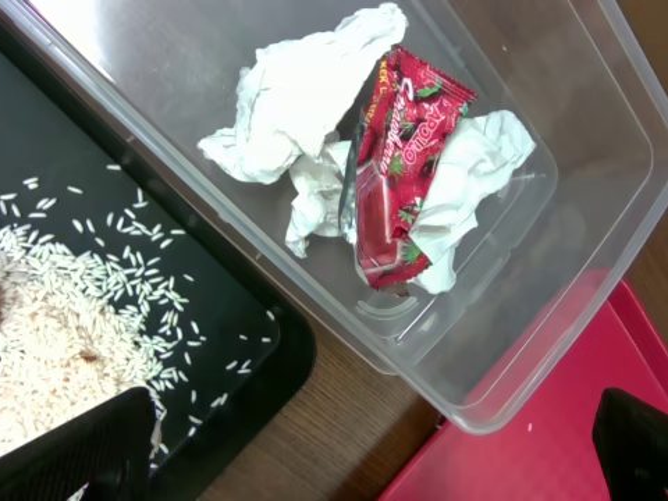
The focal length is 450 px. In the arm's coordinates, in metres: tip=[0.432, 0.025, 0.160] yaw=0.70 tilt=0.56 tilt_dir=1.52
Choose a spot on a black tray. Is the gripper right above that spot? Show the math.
Black tray: pixel (54, 144)
Where the gripper would land: (256, 297)
Gap right in the image ~ -0.092 m
Gap up in the image ~ 0.077 m
Image right, in the arm's axes = (cos(yaw), sin(yaw)) = (cos(0.70), sin(0.70)) = (0.765, 0.644)
Image up, in the arm's axes = (-sin(yaw), cos(yaw)) = (-0.644, 0.765)
Move = gap right * image right + gap up * image up = -0.092 * (0.765, 0.644) + 0.077 * (-0.644, 0.765) = (-0.120, 0.000) m
Target = tip + move = (0.432, 0.025) + (-0.120, 0.000) = (0.312, 0.025) m
Length of the move = sqrt((-0.120)**2 + 0.000**2) = 0.120 m
Lined up (within 0.02 m)? 0.120 >= 0.02, so no
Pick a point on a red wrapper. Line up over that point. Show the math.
Red wrapper: pixel (420, 102)
Where the gripper would land: (256, 297)
Gap right in the image ~ 0.081 m
Gap up in the image ~ 0.106 m
Image right, in the arm's axes = (cos(yaw), sin(yaw)) = (cos(0.70), sin(0.70)) = (0.765, 0.644)
Image up, in the arm's axes = (-sin(yaw), cos(yaw)) = (-0.644, 0.765)
Move = gap right * image right + gap up * image up = 0.081 * (0.765, 0.644) + 0.106 * (-0.644, 0.765) = (-0.006, 0.133) m
Target = tip + move = (0.432, 0.025) + (-0.006, 0.133) = (0.426, 0.158) m
Length of the move = sqrt((-0.006)**2 + 0.133**2) = 0.133 m
Lined up already (within 0.02 m)? 0.133 >= 0.02, so no
